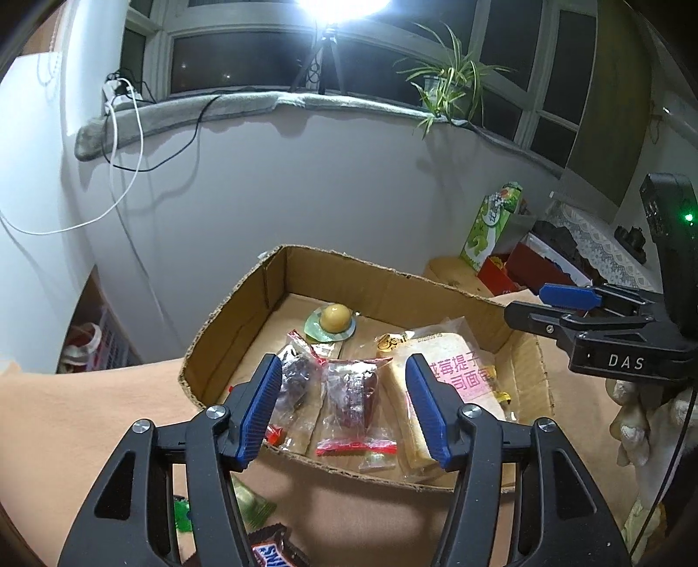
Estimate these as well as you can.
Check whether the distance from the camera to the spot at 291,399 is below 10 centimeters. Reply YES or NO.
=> NO.
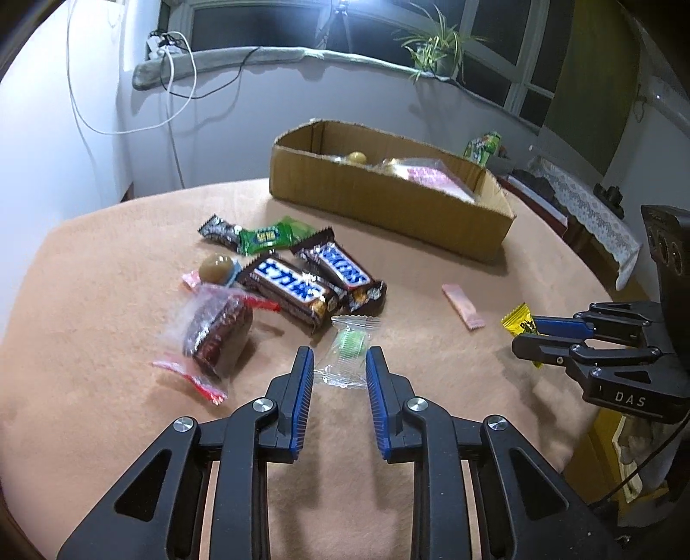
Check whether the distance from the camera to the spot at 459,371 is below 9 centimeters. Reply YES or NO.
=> NO.
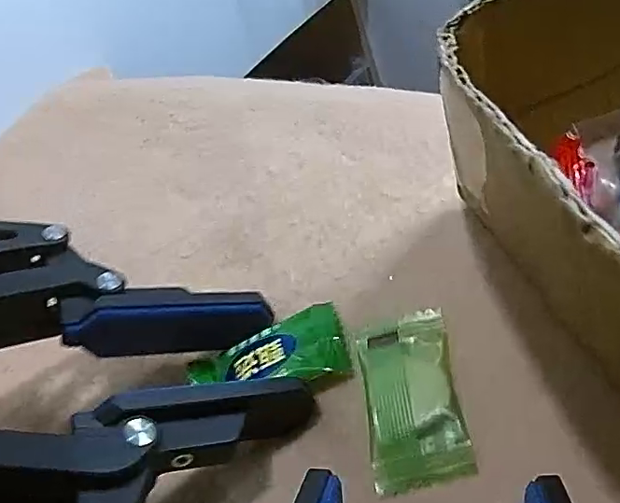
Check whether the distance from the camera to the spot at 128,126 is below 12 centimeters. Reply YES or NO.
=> NO.
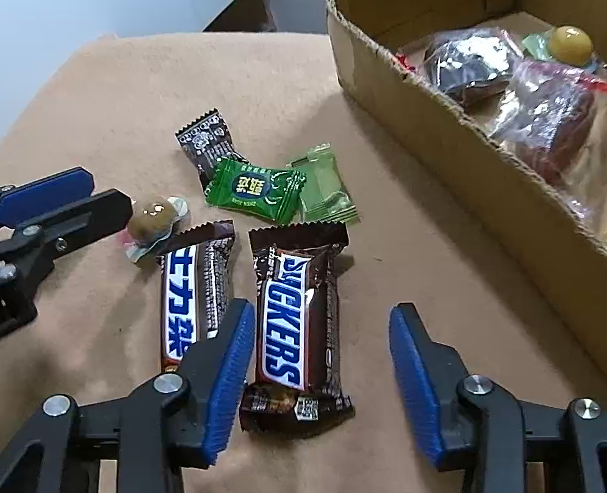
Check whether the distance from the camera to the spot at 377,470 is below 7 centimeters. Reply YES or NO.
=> NO.
